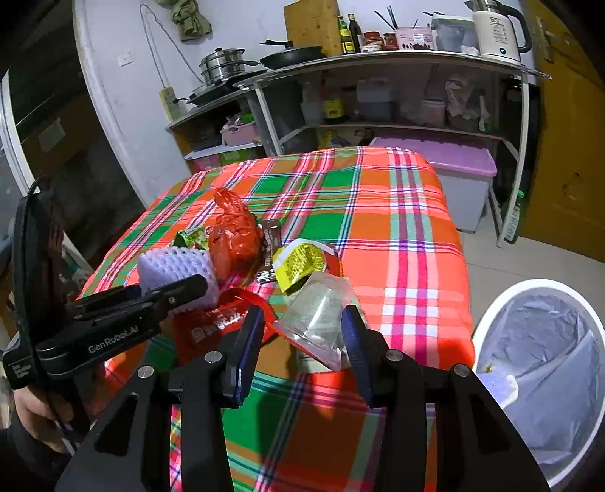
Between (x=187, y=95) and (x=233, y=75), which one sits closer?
(x=233, y=75)

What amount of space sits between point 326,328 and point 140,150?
146.7cm

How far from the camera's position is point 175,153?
3.960 ft

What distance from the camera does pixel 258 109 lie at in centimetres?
83.6

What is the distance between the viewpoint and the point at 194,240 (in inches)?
9.26

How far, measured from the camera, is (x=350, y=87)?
2.886 ft

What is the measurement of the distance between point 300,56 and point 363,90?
0.318 metres

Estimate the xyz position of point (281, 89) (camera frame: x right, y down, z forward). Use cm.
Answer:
(-9.6, -78.0, 89.6)

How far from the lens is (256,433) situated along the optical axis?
0.375 feet

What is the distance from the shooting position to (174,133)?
1134mm

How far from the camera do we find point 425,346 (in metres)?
0.130

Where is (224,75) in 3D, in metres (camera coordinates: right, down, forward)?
(-0.396, -0.913, 0.883)

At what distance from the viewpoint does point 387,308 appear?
159mm

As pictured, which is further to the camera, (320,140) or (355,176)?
(320,140)

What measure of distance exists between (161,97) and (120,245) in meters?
1.147

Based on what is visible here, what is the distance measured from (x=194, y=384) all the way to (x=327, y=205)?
0.248m

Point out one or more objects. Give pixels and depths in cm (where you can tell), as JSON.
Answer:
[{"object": "clear plastic bag", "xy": [321, 318]}, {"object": "grey liner", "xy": [545, 359]}, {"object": "flat red packet", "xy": [219, 325], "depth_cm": 18.2}]

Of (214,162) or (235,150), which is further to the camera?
(214,162)
